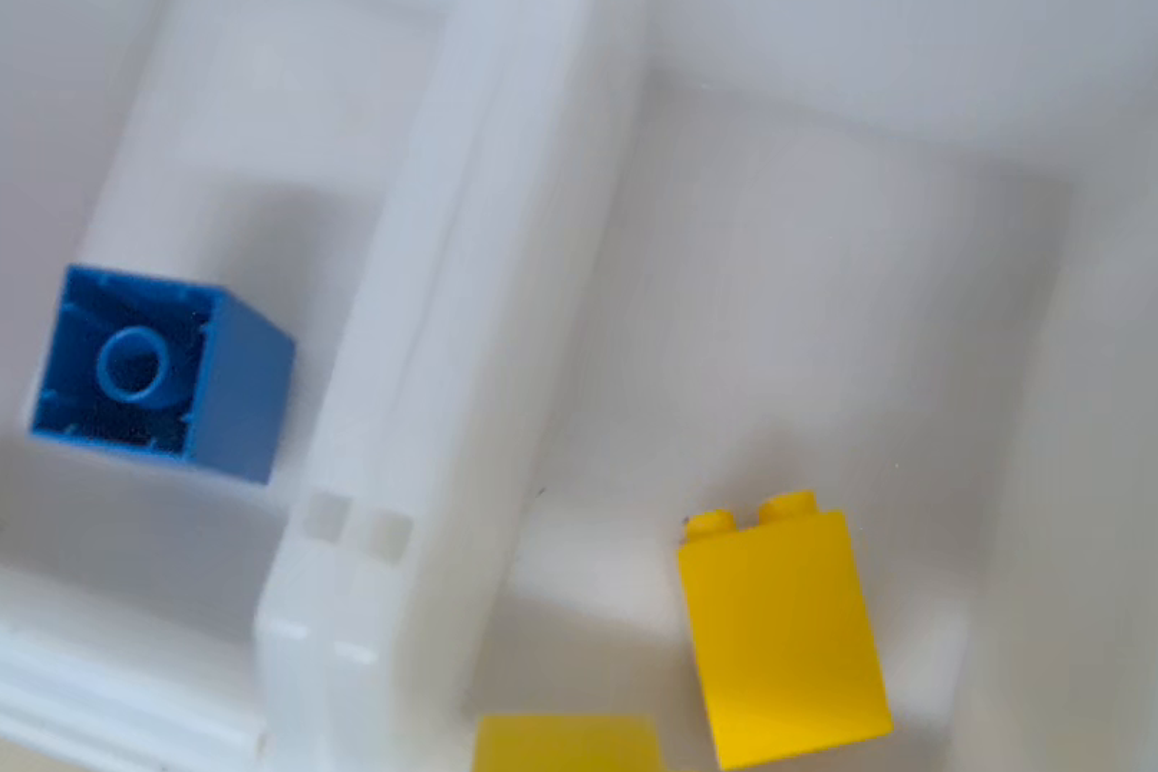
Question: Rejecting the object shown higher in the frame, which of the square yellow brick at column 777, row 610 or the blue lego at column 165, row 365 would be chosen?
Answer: the square yellow brick

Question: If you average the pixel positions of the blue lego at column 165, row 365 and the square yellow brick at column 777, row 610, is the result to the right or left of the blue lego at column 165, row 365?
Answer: right

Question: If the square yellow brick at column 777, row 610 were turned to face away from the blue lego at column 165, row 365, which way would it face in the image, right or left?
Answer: right

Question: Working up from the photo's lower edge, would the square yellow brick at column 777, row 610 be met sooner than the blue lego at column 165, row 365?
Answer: yes

